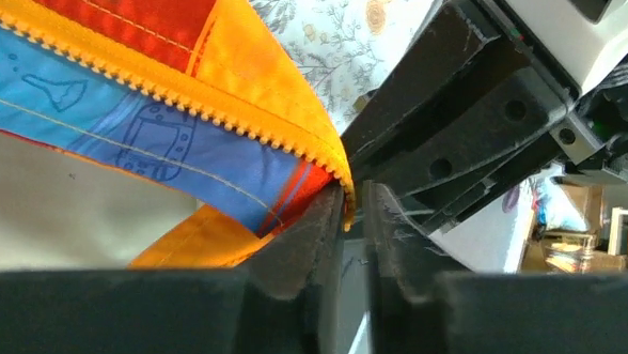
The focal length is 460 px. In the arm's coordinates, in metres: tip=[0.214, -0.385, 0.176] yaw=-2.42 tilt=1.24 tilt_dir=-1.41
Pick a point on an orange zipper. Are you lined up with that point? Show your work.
Orange zipper: at (332, 167)
Going straight down, the gripper lands at: (101, 181)
Offset right in the image: about -0.018 m (measured in the arm's xy plane; from this camera angle, the point appears right of the landing spot)
Offset up in the image: about 0.009 m
Image right, in the arm's axes = (cos(yaw), sin(yaw)) = (cos(-2.42), sin(-2.42)) = (-0.751, -0.661)
Image up, in the arm's axes = (-sin(yaw), cos(yaw)) = (0.661, -0.751)
Move = offset right * image right + offset up * image up = -0.018 * (-0.751, -0.661) + 0.009 * (0.661, -0.751) = (0.019, 0.005) m
New position = tip + move = (0.214, -0.385) + (0.019, 0.005) = (0.233, -0.380) m
Length of the move = sqrt(0.019^2 + 0.005^2) = 0.01965 m
Lined up (within 0.02 m)? 0.01965 < 0.02, so yes
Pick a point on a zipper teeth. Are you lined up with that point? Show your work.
Zipper teeth: at (171, 101)
Going straight down, the gripper lands at: (101, 181)
Offset right in the image: about -0.047 m (measured in the arm's xy plane; from this camera angle, the point appears right of the landing spot)
Offset up in the image: about 0.027 m
Image right, in the arm's axes = (cos(yaw), sin(yaw)) = (cos(-2.42), sin(-2.42)) = (-0.751, -0.661)
Image up, in the arm's axes = (-sin(yaw), cos(yaw)) = (0.661, -0.751)
Move = offset right * image right + offset up * image up = -0.047 * (-0.751, -0.661) + 0.027 * (0.661, -0.751) = (0.053, 0.011) m
New position = tip + move = (0.214, -0.385) + (0.053, 0.011) = (0.267, -0.374) m
Length of the move = sqrt(0.053^2 + 0.011^2) = 0.054 m
Lined up (within 0.02 m)? 0.054 >= 0.02, so no
